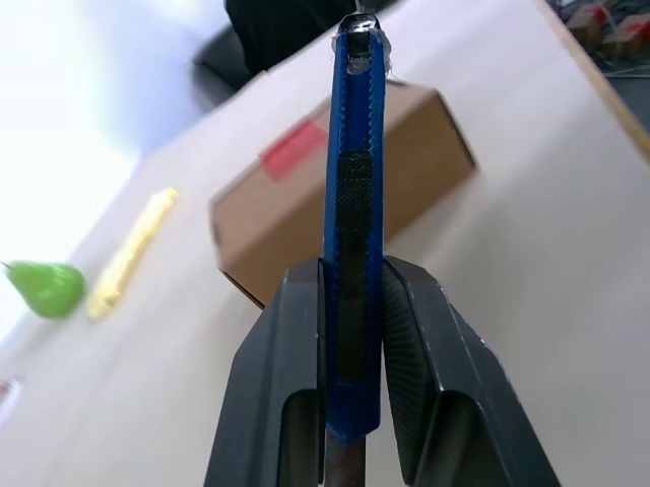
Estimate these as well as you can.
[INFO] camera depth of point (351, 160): 3.8 in
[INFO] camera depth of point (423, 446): 2.5 in
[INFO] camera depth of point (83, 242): 29.0 in
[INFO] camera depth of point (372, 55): 4.2 in
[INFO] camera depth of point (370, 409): 3.3 in
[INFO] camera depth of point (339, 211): 3.6 in
